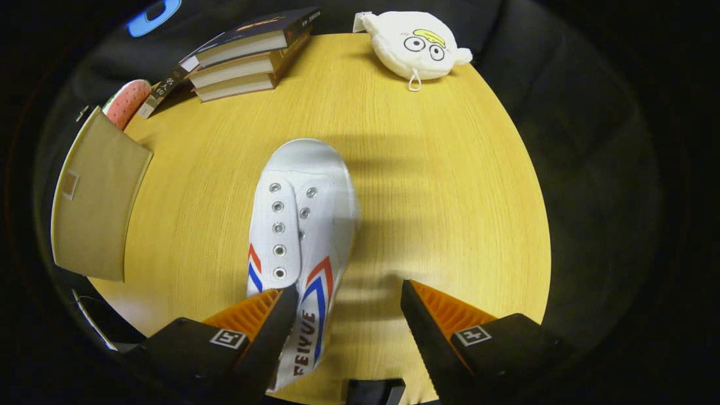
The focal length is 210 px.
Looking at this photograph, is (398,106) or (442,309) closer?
(442,309)

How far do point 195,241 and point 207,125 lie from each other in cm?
21.7

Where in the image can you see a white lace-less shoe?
(301, 233)

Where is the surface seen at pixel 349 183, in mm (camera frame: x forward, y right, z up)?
(171, -8, 17)

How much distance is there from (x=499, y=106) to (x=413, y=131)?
0.575 ft

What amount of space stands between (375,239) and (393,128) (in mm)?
146

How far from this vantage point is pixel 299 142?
18.6cm

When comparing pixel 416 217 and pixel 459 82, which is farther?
pixel 459 82

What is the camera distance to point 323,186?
6.58 inches

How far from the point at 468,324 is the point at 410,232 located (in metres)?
0.114

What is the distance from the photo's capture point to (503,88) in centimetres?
54.2

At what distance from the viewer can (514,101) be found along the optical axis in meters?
0.527

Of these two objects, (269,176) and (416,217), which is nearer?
(269,176)

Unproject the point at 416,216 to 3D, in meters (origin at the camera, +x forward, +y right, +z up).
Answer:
(0.193, 0.052, -0.014)

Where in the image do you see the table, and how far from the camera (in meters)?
[450,188], 0.201 meters

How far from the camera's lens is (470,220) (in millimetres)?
188

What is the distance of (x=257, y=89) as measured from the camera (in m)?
0.281

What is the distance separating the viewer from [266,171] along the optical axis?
17.4 cm

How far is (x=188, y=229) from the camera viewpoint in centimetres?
19.8
